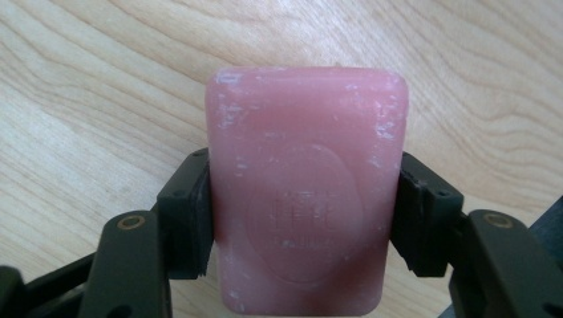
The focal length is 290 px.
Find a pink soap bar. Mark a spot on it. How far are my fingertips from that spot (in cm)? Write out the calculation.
Where the fingertips would meet: at (303, 175), depth ~ 11.2 cm
Pink soap bar: at (306, 123), depth ~ 6.8 cm
Forward = object depth - fingertip depth = 6.8 - 11.2 = -4.4 cm
Right of the fingertips ~ -0.3 cm
Down from the fingertips ~ -1.5 cm
Straight-line distance = sqrt(forward**2 + right**2 + down**2) = sqrt((-4.4)**2 + (-0.3)**2 + (-1.5)**2) = 4.7 cm
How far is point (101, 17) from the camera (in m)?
0.100
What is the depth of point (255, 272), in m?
0.080
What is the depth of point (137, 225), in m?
0.066
